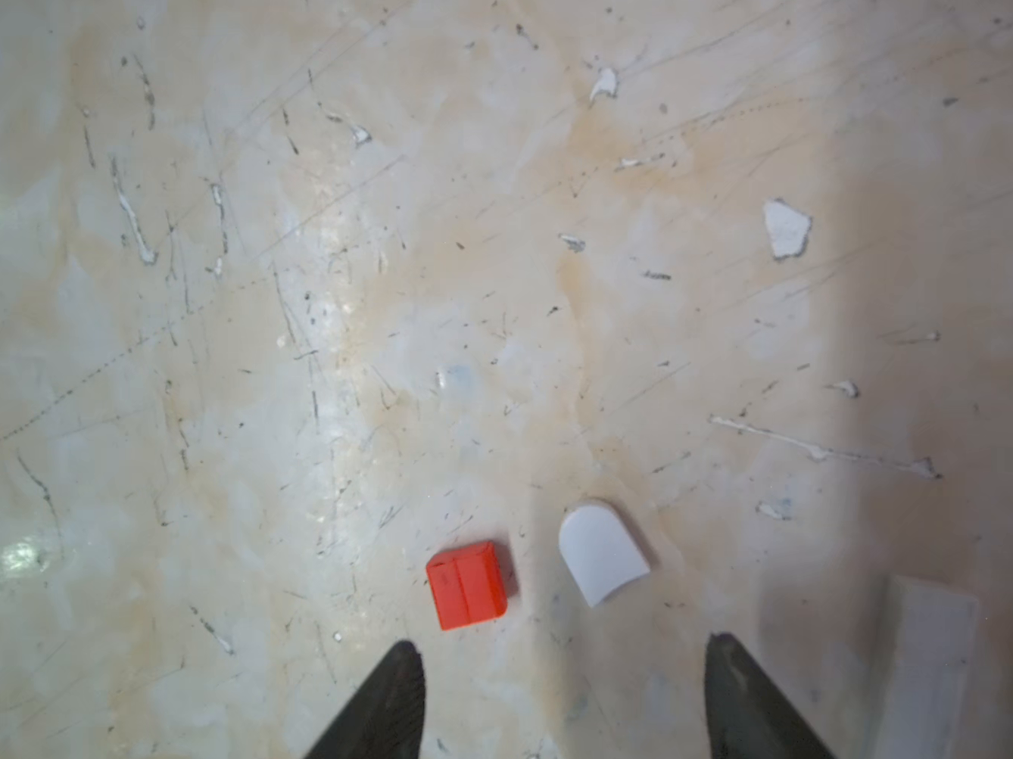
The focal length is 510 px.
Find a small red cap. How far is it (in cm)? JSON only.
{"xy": [465, 580], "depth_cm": 12.7}
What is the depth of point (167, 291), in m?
0.13
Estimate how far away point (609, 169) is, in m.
0.13
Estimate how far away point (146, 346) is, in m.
0.14
